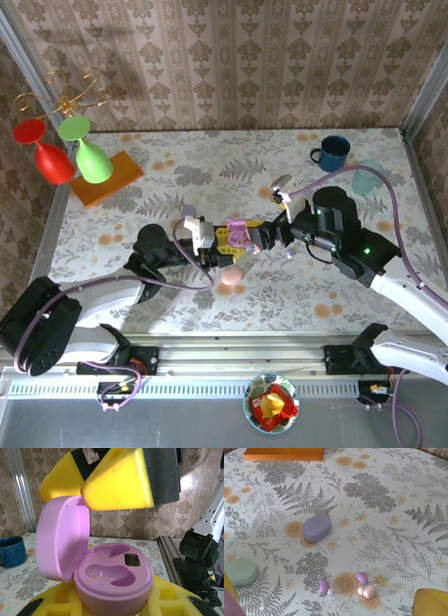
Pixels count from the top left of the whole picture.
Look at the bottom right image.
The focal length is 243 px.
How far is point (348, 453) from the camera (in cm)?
63.0
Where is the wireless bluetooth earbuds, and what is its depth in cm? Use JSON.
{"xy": [369, 591], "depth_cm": 36.1}
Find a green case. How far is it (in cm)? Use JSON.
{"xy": [239, 572], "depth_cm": 39.7}
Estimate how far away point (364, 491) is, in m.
0.525
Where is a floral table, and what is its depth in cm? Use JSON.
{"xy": [410, 486], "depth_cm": 52.1}
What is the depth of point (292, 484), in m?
0.572
